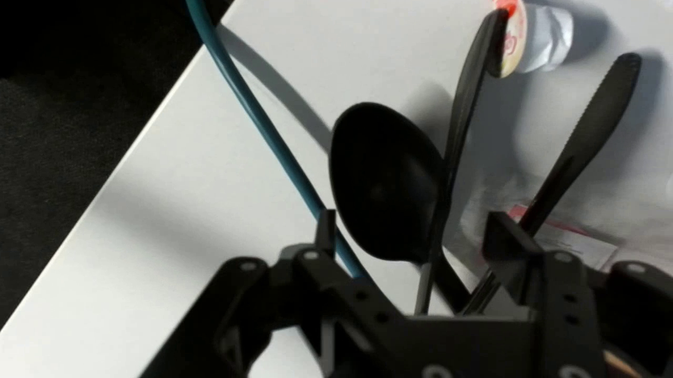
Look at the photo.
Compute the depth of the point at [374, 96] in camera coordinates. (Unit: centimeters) 21.1 cm, roughly.
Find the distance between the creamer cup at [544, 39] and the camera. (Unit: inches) I'd estimate 6.6 in.
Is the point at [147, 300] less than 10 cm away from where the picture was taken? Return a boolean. false
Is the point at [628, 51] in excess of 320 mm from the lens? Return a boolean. false
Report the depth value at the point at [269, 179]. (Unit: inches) 9.4 in, roughly.
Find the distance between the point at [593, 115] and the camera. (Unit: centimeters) About 19.4 cm from the camera.
